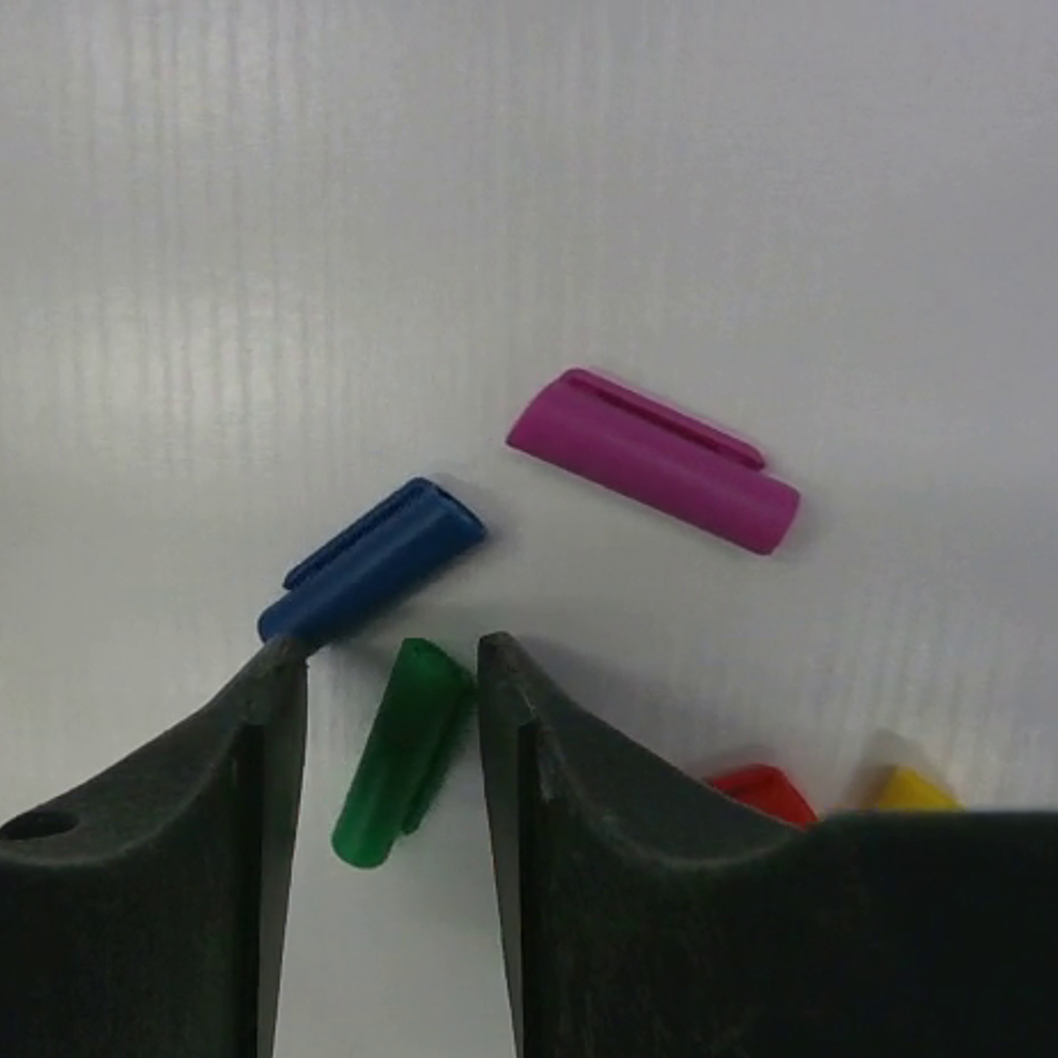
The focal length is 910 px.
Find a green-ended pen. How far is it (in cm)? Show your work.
Pixel: (416, 730)
Opposite edges: (368, 866), (444, 652)
Size in pixels = √((444 − 368)² + (866 − 652)²) = 227 px
True size ≈ 4.0 cm
Distance = focal length × true size ÷ size in pixels = 910 × 4.0 ÷ 227 = 16.0 cm
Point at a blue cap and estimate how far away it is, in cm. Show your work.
Pixel: (421, 529)
Opposite edges: (340, 535), (389, 605)
Size in pixels = √((389 − 340)² + (605 − 535)²) = 85 px
True size ≈ 1.4 cm
Distance = focal length × true size ÷ size in pixels = 910 × 1.4 ÷ 85 = 15.0 cm
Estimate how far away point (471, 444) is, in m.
0.144
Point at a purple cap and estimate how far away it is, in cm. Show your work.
Pixel: (584, 425)
Opposite edges: (534, 401), (794, 516)
Size in pixels = √((794 − 534)² + (516 − 401)²) = 284 px
True size ≈ 4.0 cm
Distance = focal length × true size ÷ size in pixels = 910 × 4.0 ÷ 284 = 12.8 cm
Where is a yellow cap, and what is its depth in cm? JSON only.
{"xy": [905, 792], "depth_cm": 13.3}
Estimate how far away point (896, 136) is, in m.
0.120
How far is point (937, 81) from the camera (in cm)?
11.7
